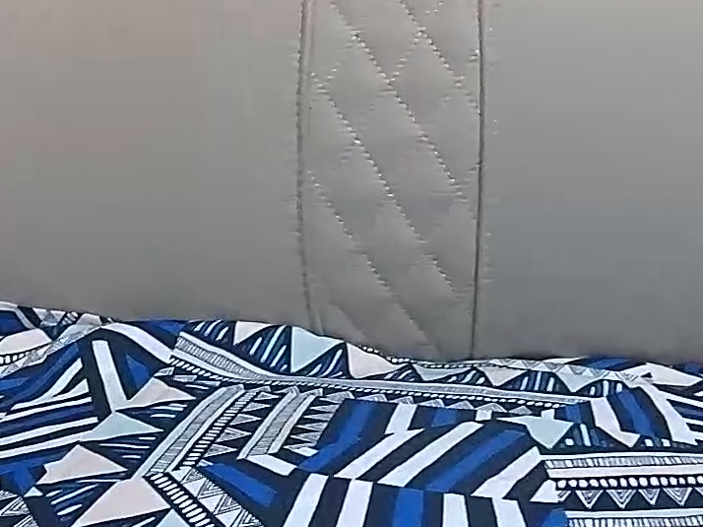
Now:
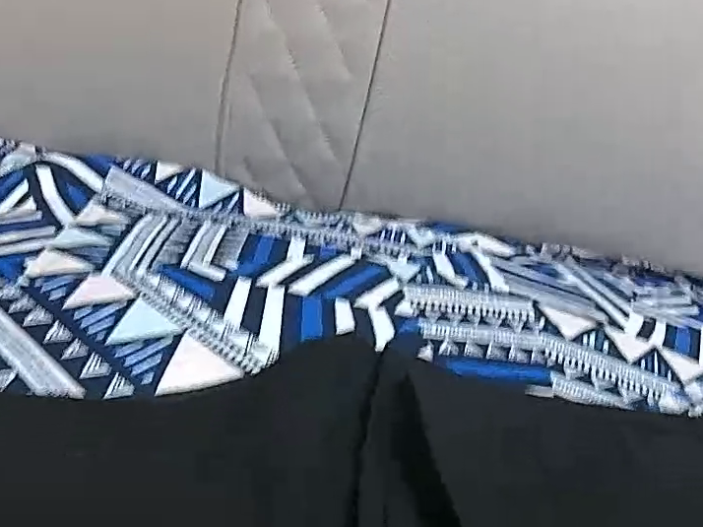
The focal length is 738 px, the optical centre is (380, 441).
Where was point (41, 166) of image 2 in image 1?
[98, 339]
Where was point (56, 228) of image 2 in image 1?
[100, 415]
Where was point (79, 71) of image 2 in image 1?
[132, 221]
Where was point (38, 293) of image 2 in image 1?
[48, 506]
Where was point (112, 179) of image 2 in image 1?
[183, 347]
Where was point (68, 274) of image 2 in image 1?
[92, 478]
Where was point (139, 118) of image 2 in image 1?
[206, 270]
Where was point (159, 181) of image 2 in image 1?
[239, 344]
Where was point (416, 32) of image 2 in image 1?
[525, 111]
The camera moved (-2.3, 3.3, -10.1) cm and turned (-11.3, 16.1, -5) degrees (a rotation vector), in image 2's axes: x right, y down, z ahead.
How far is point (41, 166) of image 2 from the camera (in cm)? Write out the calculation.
Same point in image 1: (98, 339)
Lens distortion: too large to triangulate
Estimated depth ~ 38.4 cm
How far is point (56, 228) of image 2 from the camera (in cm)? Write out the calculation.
Same point in image 1: (100, 415)
Lens distortion: too large to triangulate
Estimated depth ~ 34.6 cm
